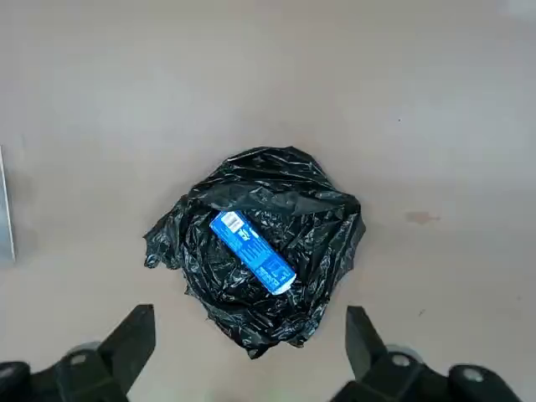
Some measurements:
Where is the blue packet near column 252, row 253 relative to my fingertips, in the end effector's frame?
left: 2.9 cm; down: 8.8 cm; forward: 41.9 cm
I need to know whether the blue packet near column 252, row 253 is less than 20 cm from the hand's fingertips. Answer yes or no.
no
